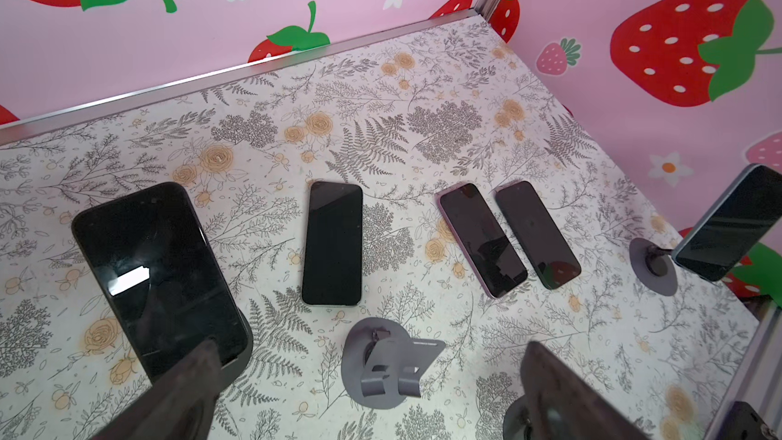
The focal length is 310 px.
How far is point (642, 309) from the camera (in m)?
0.431
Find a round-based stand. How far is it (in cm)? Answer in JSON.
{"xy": [649, 258], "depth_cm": 47.0}
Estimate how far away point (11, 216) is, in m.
0.316
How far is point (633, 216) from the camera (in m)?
0.503
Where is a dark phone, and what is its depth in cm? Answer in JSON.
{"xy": [332, 256], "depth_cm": 36.3}
